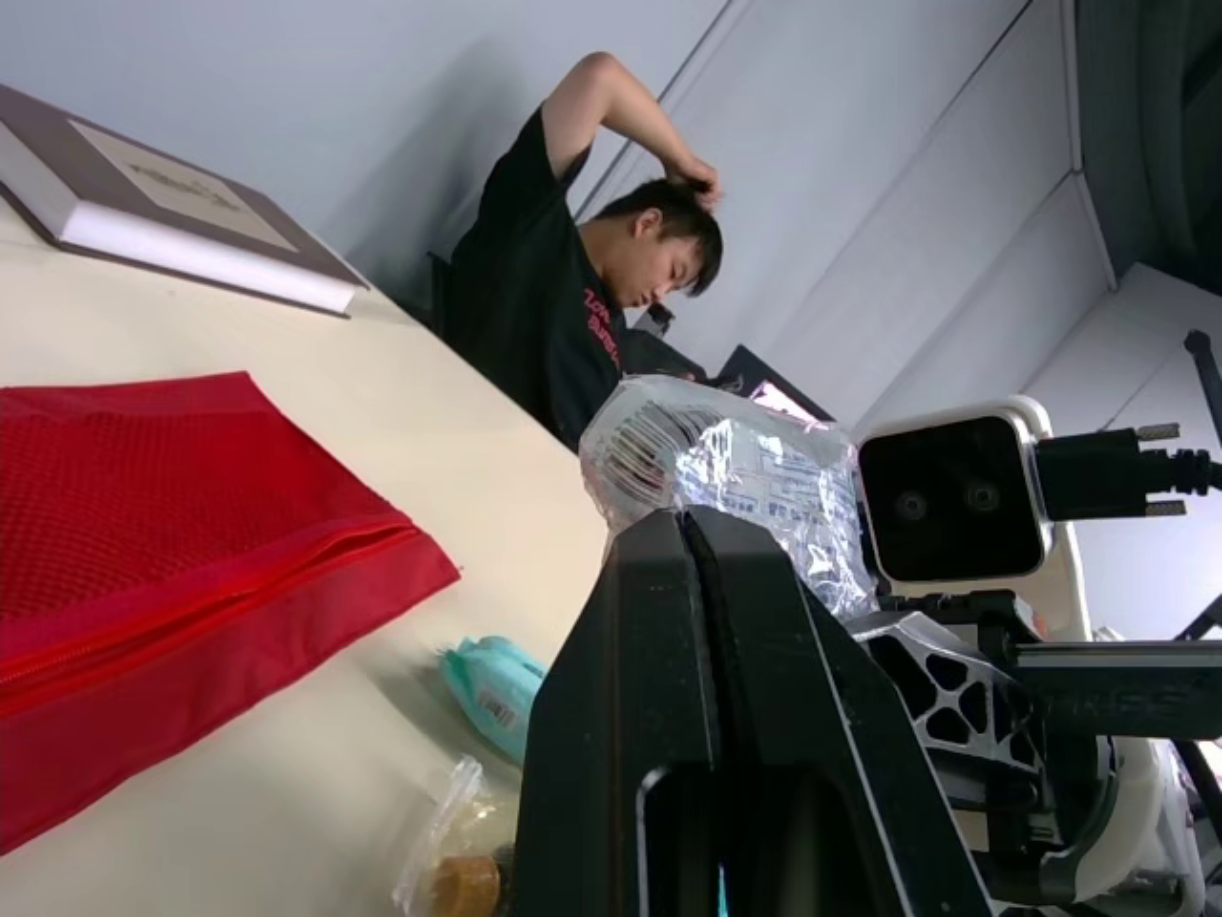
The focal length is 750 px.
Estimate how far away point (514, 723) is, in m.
0.305
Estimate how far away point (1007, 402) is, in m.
0.178
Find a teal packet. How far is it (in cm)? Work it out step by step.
Position in the image: (493, 679)
Edges: (472, 721), (525, 654)
Span in pixels = √((525 − 472)² + (721 − 654)²) = 85 px
Real span ≈ 3.4 cm
Depth = focal length × real span ÷ span in pixels = 750 × 3.4 ÷ 85 = 30.0 cm
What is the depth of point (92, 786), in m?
0.195
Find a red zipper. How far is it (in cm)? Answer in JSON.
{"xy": [62, 673], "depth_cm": 20.7}
